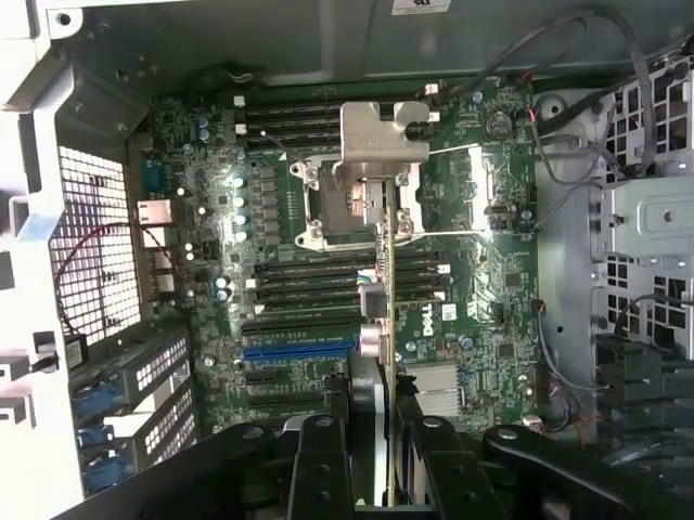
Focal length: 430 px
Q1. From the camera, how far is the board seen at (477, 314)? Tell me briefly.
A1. The board seen at (477, 314) has a depth from the camera of 347 millimeters.

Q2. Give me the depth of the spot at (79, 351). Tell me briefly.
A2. In this image, the depth of the spot at (79, 351) is roughly 210 millimeters.

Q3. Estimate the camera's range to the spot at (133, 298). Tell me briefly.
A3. From the viewpoint of this photo, the spot at (133, 298) is 297 millimeters away.

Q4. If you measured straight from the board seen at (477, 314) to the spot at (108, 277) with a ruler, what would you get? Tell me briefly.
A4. The estimated distance from the spot at (108, 277) to the board seen at (477, 314) is 271 millimeters.

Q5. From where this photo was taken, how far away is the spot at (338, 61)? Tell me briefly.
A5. From where the picture was taken, the spot at (338, 61) is about 292 millimeters away.

